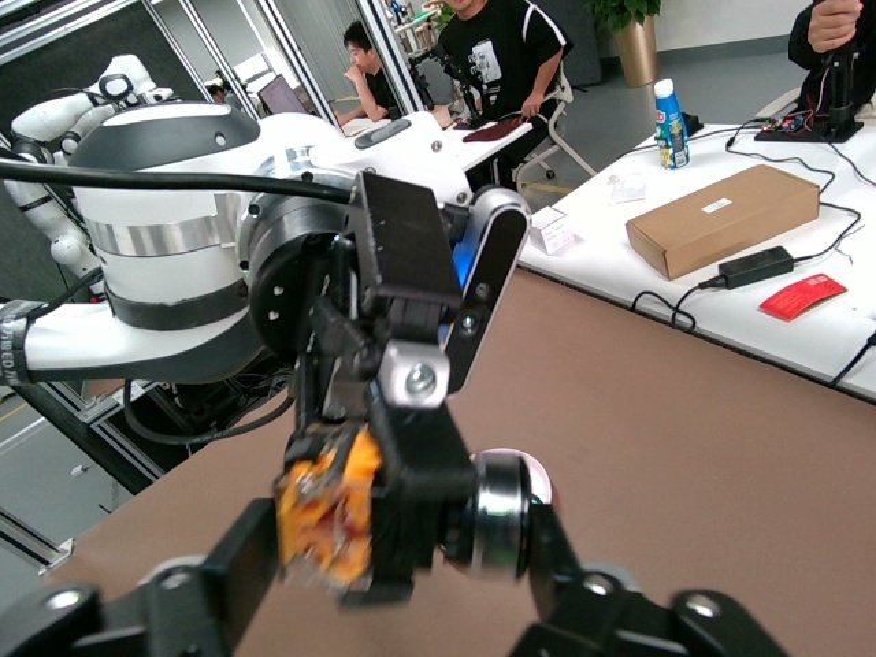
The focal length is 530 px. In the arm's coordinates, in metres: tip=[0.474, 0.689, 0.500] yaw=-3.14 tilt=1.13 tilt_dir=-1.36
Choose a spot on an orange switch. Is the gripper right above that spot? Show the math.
Orange switch: pixel (330, 505)
Going straight down, the gripper lands at: (406, 523)
Offset right in the image ≈ -0.005 m
Offset up in the image ≈ -0.015 m (measured in the arm's xy plane; from this camera angle, the point appears above the landing spot)
Image right, in the arm's axes = (cos(yaw), sin(yaw)) = (cos(-3.14), sin(-3.14)) = (-1.000, -0.002)
Image up, in the arm's axes = (-sin(yaw), cos(yaw)) = (0.002, -1.000)
Move = offset right × image right + offset up × image up = -0.005 × (-1.000, -0.002) + (-0.015) × (0.002, -1.000) = (0.005, 0.015) m
Target = tip + move = (0.474, 0.689) + (0.005, 0.015) = (0.479, 0.704) m
Length of the move = √(0.005² + 0.015²) = 0.016 m
Lined up (within 0.02 m)? 0.016 < 0.02, so yes
